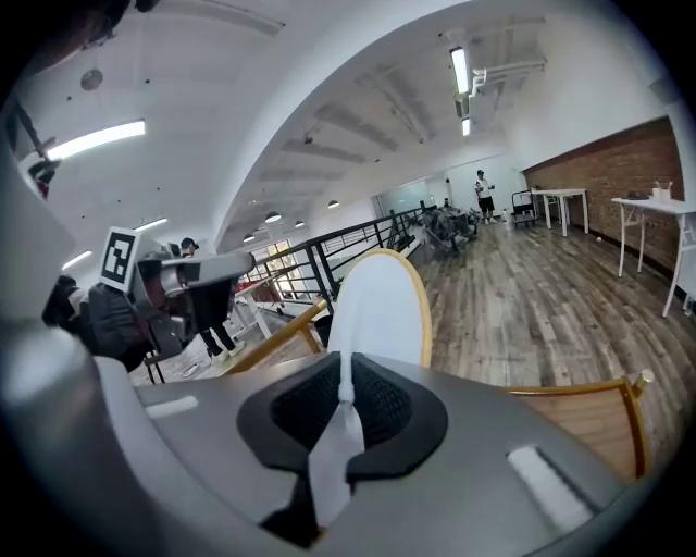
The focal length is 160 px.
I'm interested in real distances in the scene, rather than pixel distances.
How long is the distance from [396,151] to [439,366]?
7.033 meters

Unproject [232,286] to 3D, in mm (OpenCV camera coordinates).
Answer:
(-145, 18, 180)

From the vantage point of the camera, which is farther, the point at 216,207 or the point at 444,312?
the point at 216,207

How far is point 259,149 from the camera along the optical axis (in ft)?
4.858

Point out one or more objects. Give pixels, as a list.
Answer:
- lifted slipper (381, 310)

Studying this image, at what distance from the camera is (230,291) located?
0.180 m

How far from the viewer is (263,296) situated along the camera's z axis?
1903 mm

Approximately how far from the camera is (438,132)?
415.3 cm

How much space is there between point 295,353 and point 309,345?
140.2cm

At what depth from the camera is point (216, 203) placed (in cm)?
311.4

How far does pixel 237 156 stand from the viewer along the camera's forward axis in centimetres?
186.1

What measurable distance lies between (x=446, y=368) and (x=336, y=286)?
4.597 ft

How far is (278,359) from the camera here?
1.512 meters

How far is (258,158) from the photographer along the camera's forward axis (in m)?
1.540

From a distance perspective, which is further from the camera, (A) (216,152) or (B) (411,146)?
(B) (411,146)

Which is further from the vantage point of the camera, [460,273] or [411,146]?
[411,146]

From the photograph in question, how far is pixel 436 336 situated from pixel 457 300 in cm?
56.1

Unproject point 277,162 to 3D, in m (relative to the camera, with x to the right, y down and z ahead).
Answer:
(-2.000, -3.099, 3.942)
